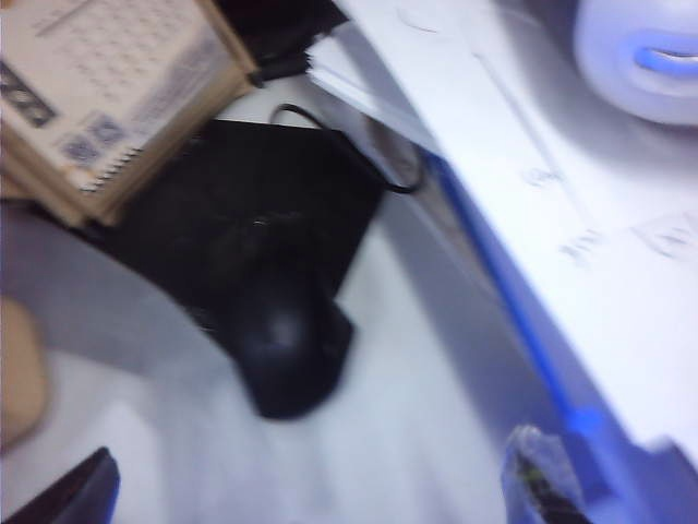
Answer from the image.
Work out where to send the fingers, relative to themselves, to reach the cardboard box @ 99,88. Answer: 16.4 cm left / 0.7 cm up / 27.1 cm forward
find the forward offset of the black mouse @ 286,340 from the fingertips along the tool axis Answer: Roughly 10.4 cm
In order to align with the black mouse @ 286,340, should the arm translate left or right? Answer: Left
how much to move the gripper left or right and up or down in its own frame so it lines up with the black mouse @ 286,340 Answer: 2.3 cm left / 6.2 cm down
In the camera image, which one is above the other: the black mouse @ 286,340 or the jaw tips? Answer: The black mouse @ 286,340
